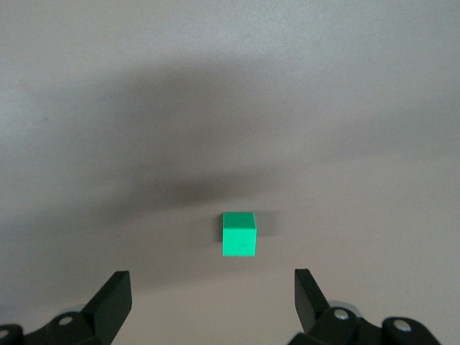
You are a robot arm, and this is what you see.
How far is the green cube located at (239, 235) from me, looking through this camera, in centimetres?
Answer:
29.3
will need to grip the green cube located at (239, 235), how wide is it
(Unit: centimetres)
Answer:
3.6
